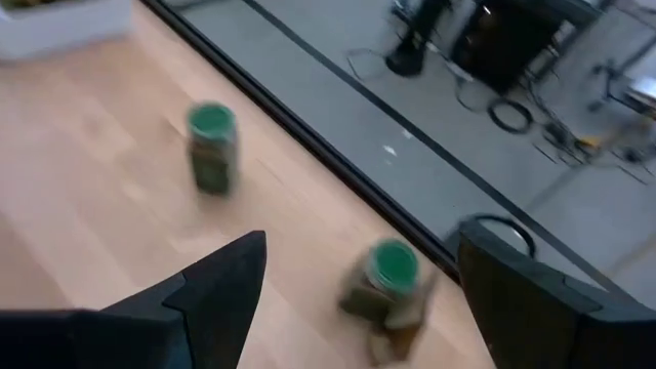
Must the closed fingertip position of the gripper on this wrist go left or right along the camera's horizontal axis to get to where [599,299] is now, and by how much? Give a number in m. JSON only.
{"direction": "right", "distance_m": 0.041}

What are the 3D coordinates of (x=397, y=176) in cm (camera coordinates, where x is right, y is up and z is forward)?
(31.7, 4.6, 155.7)

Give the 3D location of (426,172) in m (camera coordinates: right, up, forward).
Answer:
(0.472, 0.068, 1.611)

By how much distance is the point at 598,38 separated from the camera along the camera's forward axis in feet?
7.079

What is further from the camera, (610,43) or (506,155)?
(610,43)

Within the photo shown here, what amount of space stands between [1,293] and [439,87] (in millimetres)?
2108

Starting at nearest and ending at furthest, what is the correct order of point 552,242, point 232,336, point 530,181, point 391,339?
point 232,336
point 391,339
point 552,242
point 530,181

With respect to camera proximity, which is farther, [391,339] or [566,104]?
[566,104]

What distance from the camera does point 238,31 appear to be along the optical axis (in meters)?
1.918

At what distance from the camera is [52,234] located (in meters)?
0.325

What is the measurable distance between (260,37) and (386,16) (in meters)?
0.996

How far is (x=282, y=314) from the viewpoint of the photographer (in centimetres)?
33.3

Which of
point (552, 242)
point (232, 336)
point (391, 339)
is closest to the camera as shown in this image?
point (232, 336)

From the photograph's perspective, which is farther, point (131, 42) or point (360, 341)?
point (131, 42)

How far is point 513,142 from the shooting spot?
1.884m

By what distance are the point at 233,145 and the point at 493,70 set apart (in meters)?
2.197

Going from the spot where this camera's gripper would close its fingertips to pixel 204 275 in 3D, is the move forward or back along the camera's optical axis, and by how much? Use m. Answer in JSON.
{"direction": "back", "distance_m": 0.037}

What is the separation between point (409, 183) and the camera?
60.96 inches

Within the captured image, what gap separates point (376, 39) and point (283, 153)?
2.003m

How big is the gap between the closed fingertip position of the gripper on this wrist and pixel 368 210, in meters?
0.315

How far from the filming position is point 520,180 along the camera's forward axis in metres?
1.721

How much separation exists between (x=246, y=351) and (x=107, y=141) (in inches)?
11.52

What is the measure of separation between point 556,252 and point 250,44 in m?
1.884

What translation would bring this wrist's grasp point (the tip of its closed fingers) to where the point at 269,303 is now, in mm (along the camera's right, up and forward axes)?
(-71, -100, 226)

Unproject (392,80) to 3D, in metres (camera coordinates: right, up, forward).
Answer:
(0.371, 0.629, 1.964)

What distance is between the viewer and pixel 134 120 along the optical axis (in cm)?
41.9

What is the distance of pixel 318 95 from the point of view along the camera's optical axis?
68.86 inches
